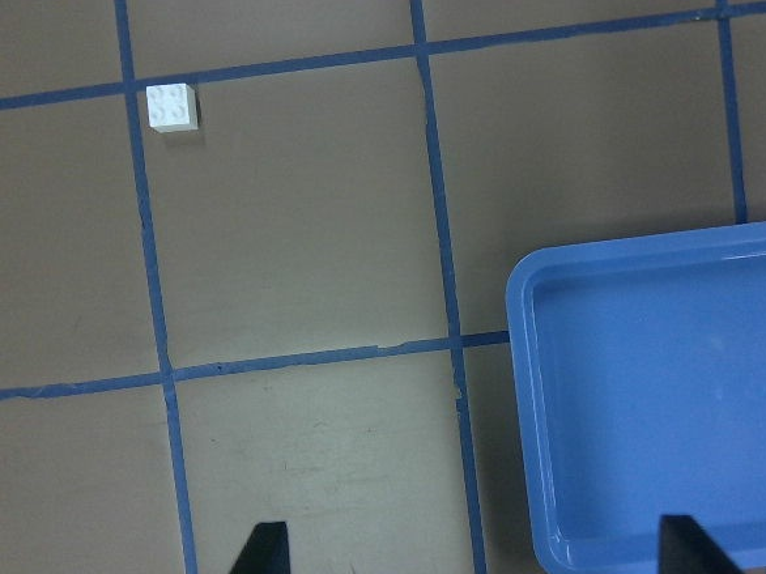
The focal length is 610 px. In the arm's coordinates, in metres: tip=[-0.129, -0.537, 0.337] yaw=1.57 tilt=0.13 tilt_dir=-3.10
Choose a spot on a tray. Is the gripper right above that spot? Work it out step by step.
Tray: at (675, 354)
Spot straight below the gripper: (443, 392)
Gap right in the picture ≈ 0.190 m
Gap up in the picture ≈ 0.027 m
Picture right, in the arm's axes = (cos(yaw), sin(yaw)) = (cos(1.57), sin(1.57)) = (0.001, 1.000)
Picture up, in the arm's axes = (-sin(yaw), cos(yaw)) = (-1.000, 0.001)
Move = gap right × picture right + gap up × picture up = 0.190 × (0.001, 1.000) + 0.027 × (-1.000, 0.001) = (-0.027, 0.190) m
Goal = tip + move = (-0.129, -0.537) + (-0.027, 0.190) = (-0.156, -0.347) m
Distance to move = √((-0.027)² + 0.190²) = 0.192 m
Lined up (within 0.02 m)? 0.192 ≥ 0.02, so no
